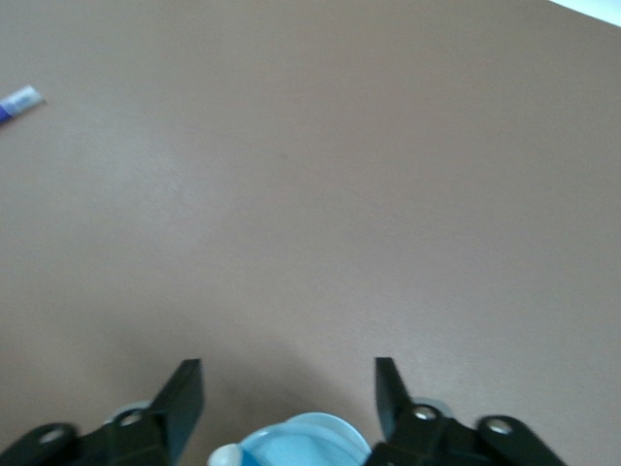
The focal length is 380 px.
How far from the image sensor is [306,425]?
0.239 m

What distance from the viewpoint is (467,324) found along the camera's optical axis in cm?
28.1

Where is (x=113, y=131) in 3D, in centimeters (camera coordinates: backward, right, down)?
(-37.8, -20.2, -10.5)

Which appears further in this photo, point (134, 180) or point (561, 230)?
point (134, 180)

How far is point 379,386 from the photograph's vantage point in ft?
0.459

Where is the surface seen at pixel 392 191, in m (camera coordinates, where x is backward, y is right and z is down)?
(-0.327, 0.069, -0.037)

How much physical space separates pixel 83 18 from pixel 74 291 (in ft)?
1.117

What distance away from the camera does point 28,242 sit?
1.109 ft

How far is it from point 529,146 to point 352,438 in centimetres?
28.5

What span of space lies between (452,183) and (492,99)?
10.2 centimetres

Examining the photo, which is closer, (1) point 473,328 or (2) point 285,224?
(1) point 473,328

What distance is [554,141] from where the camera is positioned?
1.092 ft

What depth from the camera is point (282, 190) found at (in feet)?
1.104

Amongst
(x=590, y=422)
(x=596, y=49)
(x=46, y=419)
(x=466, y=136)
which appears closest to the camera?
(x=590, y=422)

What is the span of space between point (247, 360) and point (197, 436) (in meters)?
0.062

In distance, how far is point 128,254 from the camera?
0.325 metres

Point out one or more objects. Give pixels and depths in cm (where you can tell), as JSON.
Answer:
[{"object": "blue marker", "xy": [224, 456]}, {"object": "blue cup", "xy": [301, 442], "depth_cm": 18.2}]

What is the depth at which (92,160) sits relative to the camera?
36.7cm
